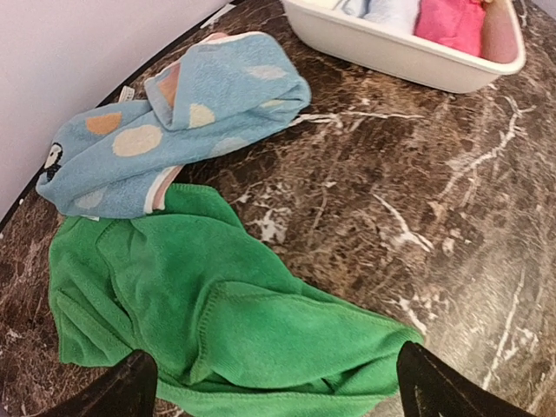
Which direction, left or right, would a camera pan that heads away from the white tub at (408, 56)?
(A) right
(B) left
B
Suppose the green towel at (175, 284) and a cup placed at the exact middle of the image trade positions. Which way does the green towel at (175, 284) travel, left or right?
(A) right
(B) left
A
